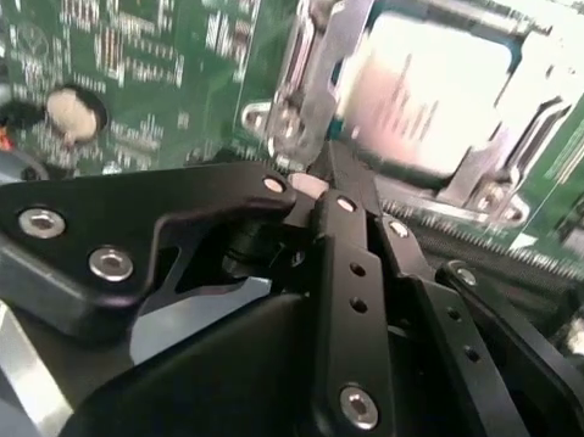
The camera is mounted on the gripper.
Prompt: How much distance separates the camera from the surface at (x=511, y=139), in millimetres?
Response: 142 millimetres.

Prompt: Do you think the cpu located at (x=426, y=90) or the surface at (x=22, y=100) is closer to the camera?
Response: The cpu located at (x=426, y=90).

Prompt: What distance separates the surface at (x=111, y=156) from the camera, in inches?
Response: 7.7 inches.

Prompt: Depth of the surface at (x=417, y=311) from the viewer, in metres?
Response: 0.096 metres.

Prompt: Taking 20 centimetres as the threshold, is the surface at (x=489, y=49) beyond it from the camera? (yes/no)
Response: No.

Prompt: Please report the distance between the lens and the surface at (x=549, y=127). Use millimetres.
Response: 138 millimetres.

